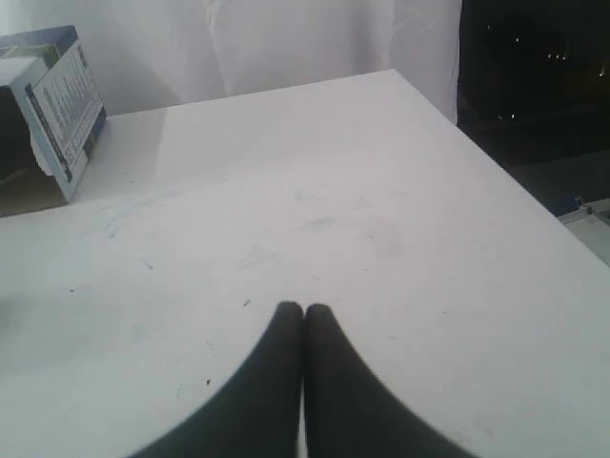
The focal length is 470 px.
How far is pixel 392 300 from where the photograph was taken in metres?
0.334

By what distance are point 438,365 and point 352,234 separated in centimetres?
14.3

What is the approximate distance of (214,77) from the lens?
2.470ft

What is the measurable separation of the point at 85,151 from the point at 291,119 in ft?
0.848

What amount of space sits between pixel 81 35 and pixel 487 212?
616 millimetres

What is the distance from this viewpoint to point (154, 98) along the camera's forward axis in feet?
2.481

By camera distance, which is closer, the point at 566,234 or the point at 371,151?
the point at 566,234

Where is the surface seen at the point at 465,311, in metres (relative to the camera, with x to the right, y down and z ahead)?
(0.109, 0.070, 0.317)

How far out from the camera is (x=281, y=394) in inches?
2.74

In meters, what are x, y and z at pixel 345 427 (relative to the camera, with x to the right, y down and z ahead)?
(0.005, 0.028, 0.061)

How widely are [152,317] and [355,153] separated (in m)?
0.277

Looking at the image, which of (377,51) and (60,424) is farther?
(377,51)

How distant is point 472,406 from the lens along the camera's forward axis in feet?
0.859

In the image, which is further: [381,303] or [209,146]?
[209,146]

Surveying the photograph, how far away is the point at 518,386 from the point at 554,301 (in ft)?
0.244

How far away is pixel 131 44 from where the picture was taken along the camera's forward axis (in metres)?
0.708

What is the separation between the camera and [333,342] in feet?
0.276

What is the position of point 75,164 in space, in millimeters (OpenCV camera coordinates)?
(-261, -50, 543)

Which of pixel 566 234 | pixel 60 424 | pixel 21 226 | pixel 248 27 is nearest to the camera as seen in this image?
pixel 60 424

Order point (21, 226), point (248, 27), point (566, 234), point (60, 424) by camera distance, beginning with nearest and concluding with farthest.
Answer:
point (60, 424) < point (566, 234) < point (21, 226) < point (248, 27)

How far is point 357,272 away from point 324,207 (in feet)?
0.314

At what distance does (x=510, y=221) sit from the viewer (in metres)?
0.388

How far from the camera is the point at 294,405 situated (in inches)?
2.57
